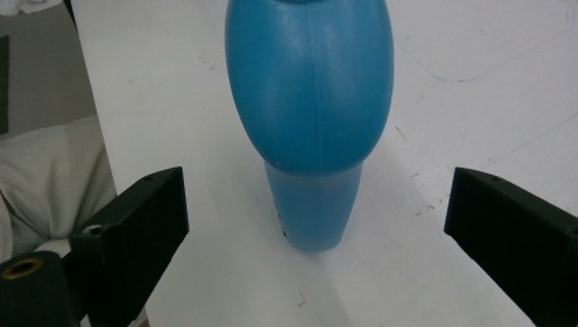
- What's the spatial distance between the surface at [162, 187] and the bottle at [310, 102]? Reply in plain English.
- The estimated distance from the bottle at [310, 102] to the surface at [162, 187] is 4.6 cm.
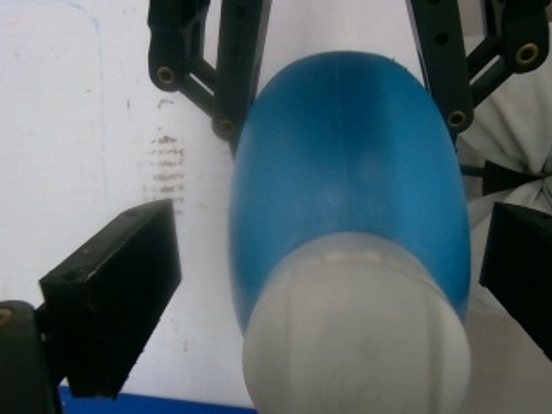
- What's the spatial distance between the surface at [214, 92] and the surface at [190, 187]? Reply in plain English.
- The estimated distance from the surface at [190, 187] to the surface at [214, 92] is 25.9 cm.
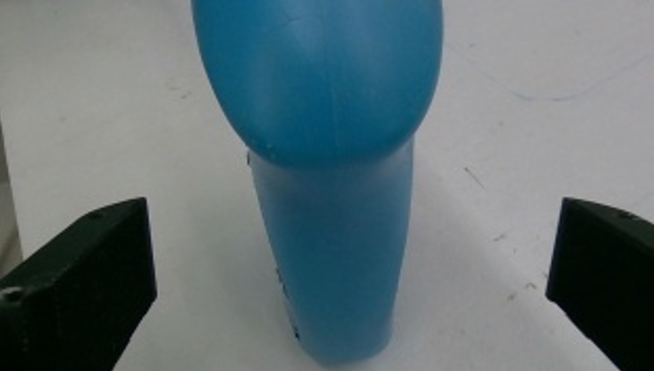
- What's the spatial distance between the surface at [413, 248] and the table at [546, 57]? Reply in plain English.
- The estimated distance from the table at [546, 57] to the surface at [413, 248] is 17.6 cm.
